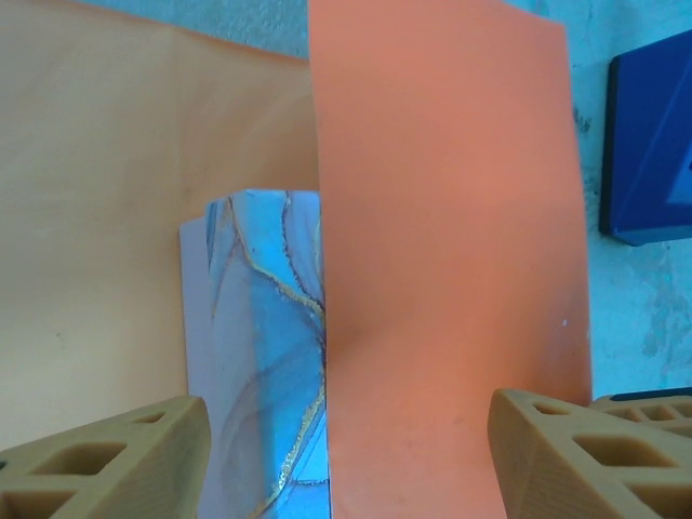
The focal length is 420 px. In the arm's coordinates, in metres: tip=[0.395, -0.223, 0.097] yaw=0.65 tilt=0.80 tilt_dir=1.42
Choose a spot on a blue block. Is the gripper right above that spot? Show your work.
Blue block: at (649, 151)
Where the gripper would land: (321, 401)
Offset right in the image: about 0.311 m
Offset up in the image: about 0.129 m
Image right, in the arm's axes = (cos(yaw), sin(yaw)) = (cos(0.65), sin(0.65)) = (0.796, 0.605)
Image up, in the arm's axes = (-sin(yaw), cos(yaw)) = (-0.605, 0.796)
Move = offset right * image right + offset up * image up = 0.311 * (0.796, 0.605) + 0.129 * (-0.605, 0.796) = (0.170, 0.291) m
New position = tip + move = (0.395, -0.223) + (0.170, 0.291) = (0.565, 0.068) m
Length of the move = sqrt(0.170^2 + 0.291^2) = 0.337 m
Lined up (within 0.02 m)? 0.337 >= 0.02, so no
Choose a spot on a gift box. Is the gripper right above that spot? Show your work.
Gift box: at (260, 346)
Where the gripper would land: (321, 401)
Offset right in the image: about -0.017 m
Offset up in the image: about 0.014 m
Image right, in the arm's axes = (cos(yaw), sin(yaw)) = (cos(0.65), sin(0.65)) = (0.796, 0.605)
Image up, in the arm's axes = (-sin(yaw), cos(yaw)) = (-0.605, 0.796)
Move = offset right * image right + offset up * image up = -0.017 * (0.796, 0.605) + 0.014 * (-0.605, 0.796) = (-0.022, 0.001) m
New position = tip + move = (0.395, -0.223) + (-0.022, 0.001) = (0.373, -0.222) m
Length of the move = sqrt((-0.022)^2 + 0.001^2) = 0.022 m
Lined up (within 0.02 m)? 0.022 >= 0.02, so no
